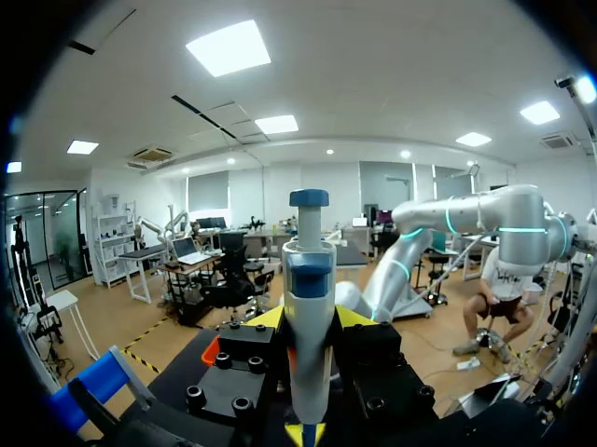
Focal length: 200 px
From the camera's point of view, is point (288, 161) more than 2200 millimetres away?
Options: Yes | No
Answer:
Yes
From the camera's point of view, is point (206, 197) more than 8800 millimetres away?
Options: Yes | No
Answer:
No
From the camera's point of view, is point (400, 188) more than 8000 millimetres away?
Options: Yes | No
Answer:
No
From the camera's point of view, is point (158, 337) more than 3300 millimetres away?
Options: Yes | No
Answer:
No
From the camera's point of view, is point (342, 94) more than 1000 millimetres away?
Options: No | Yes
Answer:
Yes
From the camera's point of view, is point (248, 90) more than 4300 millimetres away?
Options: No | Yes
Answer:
No
